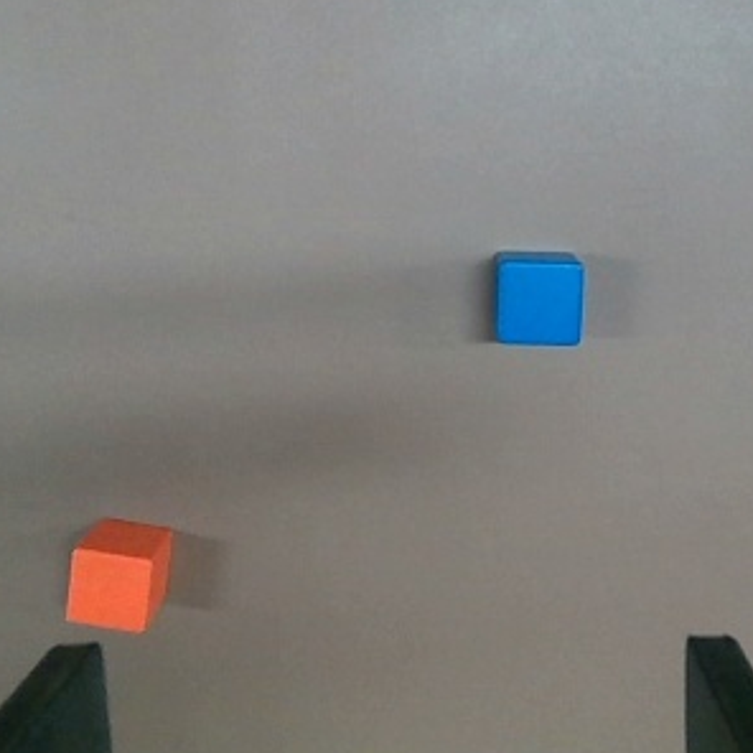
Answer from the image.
the blue block width (real)	5 cm
the orange-red cube physical width	6 cm
